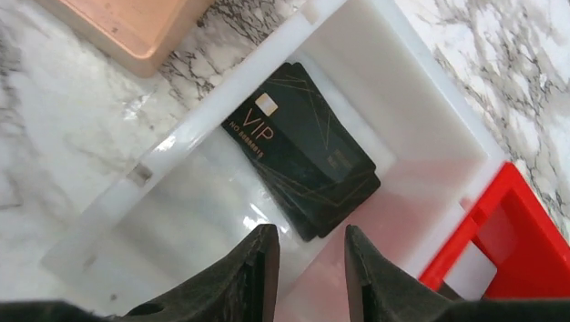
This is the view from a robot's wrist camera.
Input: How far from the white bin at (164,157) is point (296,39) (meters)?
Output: Roughly 0.067 m.
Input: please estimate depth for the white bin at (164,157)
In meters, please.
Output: Somewhere near 0.142 m.
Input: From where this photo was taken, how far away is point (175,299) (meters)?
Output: 0.079 m from the camera.
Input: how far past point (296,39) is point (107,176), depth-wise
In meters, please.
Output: I'd say 0.053 m.
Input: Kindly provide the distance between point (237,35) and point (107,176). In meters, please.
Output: ~0.103 m
